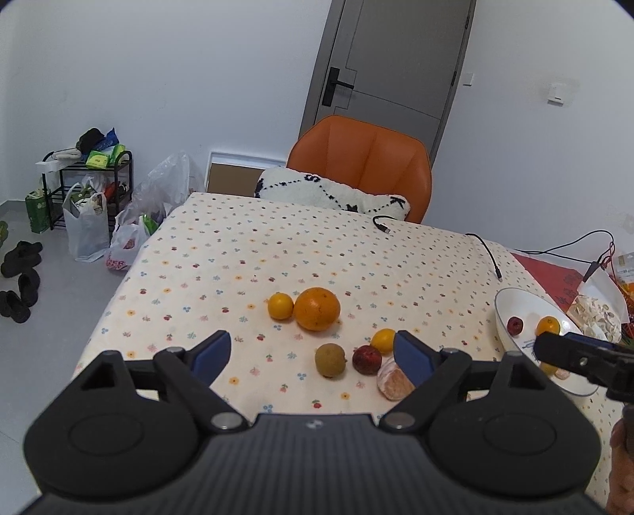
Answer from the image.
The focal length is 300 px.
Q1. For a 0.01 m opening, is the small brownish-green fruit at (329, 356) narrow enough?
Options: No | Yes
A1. No

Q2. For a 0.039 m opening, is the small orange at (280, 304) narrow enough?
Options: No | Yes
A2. Yes

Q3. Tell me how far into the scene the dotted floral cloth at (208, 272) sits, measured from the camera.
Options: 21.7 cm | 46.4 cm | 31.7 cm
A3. 31.7 cm

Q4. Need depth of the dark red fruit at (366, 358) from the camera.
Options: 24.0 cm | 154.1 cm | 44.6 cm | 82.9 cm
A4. 24.0 cm

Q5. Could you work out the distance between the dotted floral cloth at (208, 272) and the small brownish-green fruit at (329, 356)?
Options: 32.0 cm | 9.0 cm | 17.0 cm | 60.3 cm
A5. 17.0 cm

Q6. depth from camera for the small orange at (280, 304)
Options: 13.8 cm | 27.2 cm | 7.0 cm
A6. 27.2 cm

